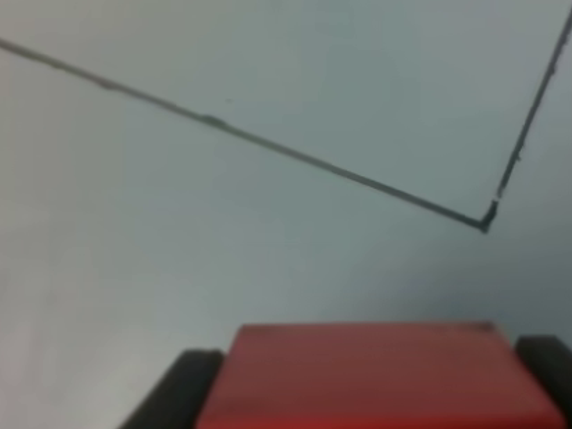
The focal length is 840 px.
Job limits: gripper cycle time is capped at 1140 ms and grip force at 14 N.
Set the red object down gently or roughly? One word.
Gently

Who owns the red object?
Can't tell from the photo.

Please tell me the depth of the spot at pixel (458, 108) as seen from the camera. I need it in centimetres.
~26.9 cm

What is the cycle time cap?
The cycle time cap is 1140 ms.

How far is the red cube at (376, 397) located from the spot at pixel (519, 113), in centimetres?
~18.2 cm

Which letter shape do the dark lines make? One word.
L

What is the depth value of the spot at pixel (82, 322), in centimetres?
~27.2 cm

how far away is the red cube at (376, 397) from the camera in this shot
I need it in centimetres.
~10.6 cm

